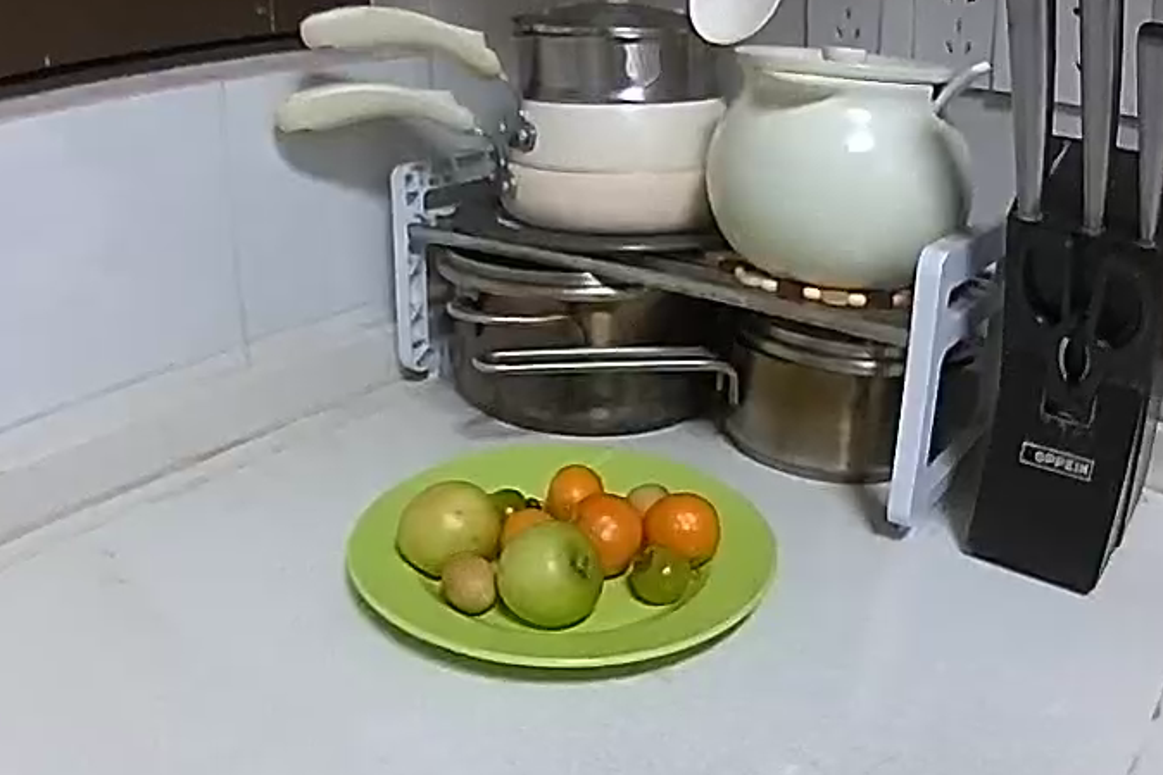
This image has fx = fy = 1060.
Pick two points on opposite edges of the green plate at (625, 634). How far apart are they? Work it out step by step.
Physical size ≈ 22.1 cm
Opposite edges: (347, 555), (775, 555)
Size in pixels = 775 − 347 = 428 px
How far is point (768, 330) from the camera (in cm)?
63.3
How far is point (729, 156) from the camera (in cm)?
56.0
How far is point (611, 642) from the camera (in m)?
0.475
